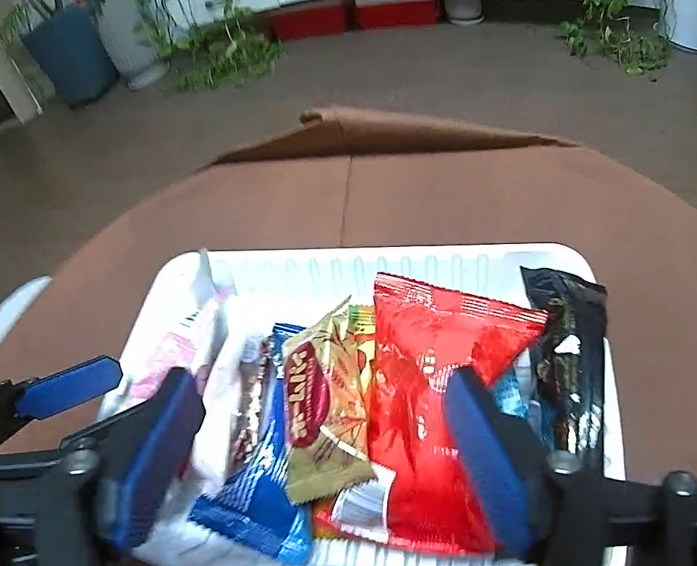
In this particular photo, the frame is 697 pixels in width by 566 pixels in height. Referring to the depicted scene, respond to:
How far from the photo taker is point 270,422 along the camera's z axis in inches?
8.14

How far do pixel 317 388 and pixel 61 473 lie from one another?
0.14 m

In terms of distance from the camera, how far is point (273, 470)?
0.19 metres

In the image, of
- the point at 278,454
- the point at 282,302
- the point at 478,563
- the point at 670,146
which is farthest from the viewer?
the point at 670,146

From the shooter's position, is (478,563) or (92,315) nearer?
(478,563)

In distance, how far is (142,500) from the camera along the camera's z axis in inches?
2.64

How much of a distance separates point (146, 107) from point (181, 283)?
1.77 meters

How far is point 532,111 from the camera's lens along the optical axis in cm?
114.3

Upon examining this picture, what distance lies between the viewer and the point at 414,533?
156mm

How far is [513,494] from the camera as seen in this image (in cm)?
7.0

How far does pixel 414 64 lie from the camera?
1.42 m

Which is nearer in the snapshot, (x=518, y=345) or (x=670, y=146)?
(x=518, y=345)

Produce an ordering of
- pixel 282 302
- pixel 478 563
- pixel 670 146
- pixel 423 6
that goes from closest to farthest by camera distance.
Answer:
1. pixel 478 563
2. pixel 282 302
3. pixel 670 146
4. pixel 423 6

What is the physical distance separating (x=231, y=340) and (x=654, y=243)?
0.28 metres

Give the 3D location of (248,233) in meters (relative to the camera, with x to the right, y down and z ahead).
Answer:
(-0.078, -0.039, 0.347)

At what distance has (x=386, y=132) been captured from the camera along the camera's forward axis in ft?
1.18

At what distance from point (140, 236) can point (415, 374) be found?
304 mm

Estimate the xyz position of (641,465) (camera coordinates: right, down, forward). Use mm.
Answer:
(153, 96, 182)

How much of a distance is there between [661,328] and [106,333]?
1.268 feet

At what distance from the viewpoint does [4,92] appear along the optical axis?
195.8 cm

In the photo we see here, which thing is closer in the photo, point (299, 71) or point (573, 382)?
point (573, 382)

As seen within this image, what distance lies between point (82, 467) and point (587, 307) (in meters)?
0.20

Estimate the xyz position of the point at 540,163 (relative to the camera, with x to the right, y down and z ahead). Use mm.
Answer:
(156, -94, 330)
